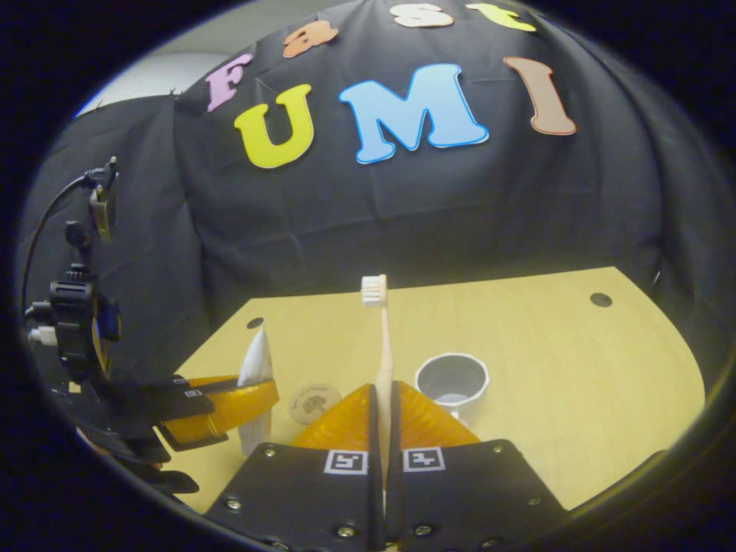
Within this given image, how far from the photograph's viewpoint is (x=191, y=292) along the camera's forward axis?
81.1 centimetres

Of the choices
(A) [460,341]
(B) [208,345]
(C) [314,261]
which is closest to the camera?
(A) [460,341]

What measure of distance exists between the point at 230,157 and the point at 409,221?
0.74m

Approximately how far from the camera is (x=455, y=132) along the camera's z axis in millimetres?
498

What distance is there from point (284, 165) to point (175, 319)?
81.7 centimetres

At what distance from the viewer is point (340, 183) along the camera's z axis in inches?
26.88

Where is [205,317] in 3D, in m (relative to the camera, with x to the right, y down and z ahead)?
(-0.662, 0.185, 0.836)

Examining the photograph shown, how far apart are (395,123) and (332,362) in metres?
0.67

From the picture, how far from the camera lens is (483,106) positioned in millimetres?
428

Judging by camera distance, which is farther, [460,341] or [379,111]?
[379,111]

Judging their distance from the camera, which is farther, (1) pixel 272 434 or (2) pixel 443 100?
(2) pixel 443 100

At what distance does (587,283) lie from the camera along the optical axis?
424mm

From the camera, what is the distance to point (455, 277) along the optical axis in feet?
2.30

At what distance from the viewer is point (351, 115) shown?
22.22 inches

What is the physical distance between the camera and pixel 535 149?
445 mm

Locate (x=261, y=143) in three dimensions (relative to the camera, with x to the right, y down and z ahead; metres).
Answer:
(-0.378, -0.522, 0.687)

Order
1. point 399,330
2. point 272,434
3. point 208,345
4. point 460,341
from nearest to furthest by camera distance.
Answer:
point 272,434 < point 460,341 < point 399,330 < point 208,345

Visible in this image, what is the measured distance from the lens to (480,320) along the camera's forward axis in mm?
444

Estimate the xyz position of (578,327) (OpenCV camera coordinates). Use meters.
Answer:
(0.390, 0.107, 0.326)

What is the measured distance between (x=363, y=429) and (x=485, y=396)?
28.4 cm

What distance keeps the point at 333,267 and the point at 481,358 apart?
1.923 ft

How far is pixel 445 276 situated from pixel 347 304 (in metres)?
0.31

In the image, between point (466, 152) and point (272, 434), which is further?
point (466, 152)
